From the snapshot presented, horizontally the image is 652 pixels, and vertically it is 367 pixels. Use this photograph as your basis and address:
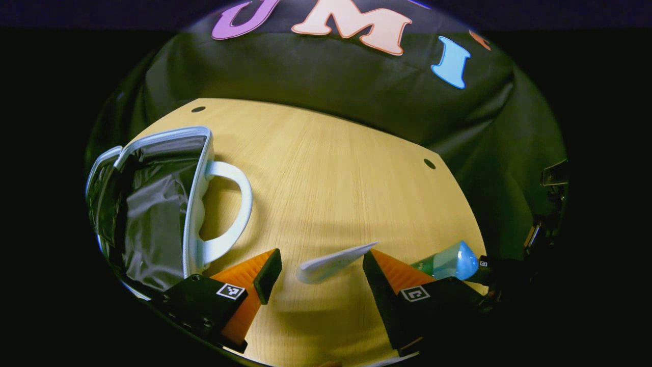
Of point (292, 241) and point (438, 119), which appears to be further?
point (438, 119)

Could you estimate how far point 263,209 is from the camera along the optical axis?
224 millimetres

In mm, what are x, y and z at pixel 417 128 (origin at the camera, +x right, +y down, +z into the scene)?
(346, -245, 506)

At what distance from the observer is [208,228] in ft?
0.576

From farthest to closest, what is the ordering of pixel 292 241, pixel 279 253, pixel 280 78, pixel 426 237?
pixel 280 78
pixel 426 237
pixel 292 241
pixel 279 253

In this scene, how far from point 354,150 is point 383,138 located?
0.186 meters

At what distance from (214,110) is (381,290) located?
0.631 metres

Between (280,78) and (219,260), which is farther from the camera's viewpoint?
(280,78)

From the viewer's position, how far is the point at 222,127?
1.096 feet

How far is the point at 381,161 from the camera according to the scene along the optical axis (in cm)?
39.7

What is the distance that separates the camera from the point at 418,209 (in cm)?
30.9

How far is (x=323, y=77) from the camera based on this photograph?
40.8cm

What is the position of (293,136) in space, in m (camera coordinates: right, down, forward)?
(-0.078, -0.135, 0.371)

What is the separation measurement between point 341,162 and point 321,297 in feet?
0.940

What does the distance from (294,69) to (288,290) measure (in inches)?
24.20

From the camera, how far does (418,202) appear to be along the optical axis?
0.326m

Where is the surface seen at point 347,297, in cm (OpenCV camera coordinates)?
(2.8, 16.2, 16.2)

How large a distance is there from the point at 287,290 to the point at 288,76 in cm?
60.8

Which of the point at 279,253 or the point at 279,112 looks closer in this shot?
the point at 279,253

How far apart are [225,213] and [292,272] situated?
130 millimetres

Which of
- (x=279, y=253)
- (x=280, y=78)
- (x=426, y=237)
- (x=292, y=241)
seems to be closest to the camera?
(x=279, y=253)

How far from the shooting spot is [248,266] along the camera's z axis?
103 millimetres

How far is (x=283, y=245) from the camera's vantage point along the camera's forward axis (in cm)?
19.4
